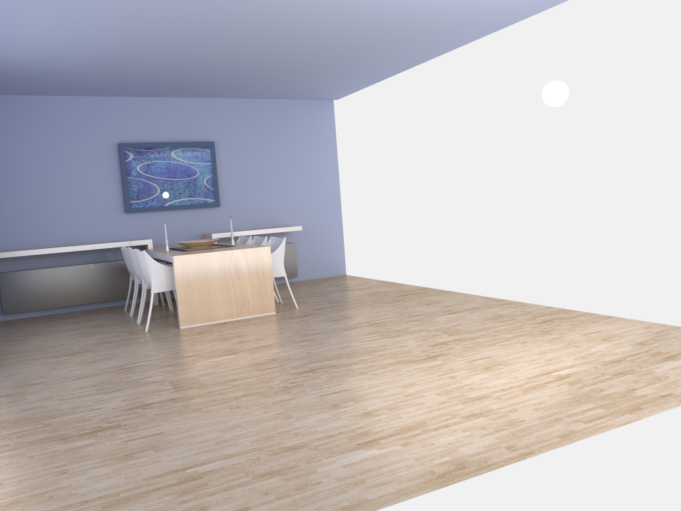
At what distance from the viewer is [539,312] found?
5313 mm

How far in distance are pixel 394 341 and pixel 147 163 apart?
4.72 meters

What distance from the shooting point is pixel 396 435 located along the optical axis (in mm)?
2759

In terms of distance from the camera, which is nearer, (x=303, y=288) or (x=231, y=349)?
(x=231, y=349)

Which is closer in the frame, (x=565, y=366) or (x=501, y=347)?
(x=565, y=366)

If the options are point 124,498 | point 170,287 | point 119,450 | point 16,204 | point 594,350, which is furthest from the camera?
point 16,204

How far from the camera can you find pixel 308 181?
8.89 m

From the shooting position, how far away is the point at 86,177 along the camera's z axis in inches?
295

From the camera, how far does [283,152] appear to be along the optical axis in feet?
28.5

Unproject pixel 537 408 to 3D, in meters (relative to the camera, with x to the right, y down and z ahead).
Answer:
(0.99, 0.77, 2.96)

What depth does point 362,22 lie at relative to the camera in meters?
5.28

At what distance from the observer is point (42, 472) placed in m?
2.64

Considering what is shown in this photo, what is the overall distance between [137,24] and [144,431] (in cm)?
342

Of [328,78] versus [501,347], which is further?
[328,78]

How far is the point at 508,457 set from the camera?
2.44m

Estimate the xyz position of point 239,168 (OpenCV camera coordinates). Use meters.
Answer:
(-1.44, -1.24, 8.40)

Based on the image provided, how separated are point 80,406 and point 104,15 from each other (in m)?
2.98

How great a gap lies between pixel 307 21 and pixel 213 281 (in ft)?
8.61

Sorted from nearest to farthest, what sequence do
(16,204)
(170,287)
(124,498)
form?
1. (124,498)
2. (170,287)
3. (16,204)

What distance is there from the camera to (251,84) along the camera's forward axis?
294 inches

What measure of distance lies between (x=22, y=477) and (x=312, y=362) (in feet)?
6.54

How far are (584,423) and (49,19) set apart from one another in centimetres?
468

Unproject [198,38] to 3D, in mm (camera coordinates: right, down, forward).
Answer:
(-1293, -1977, 5370)
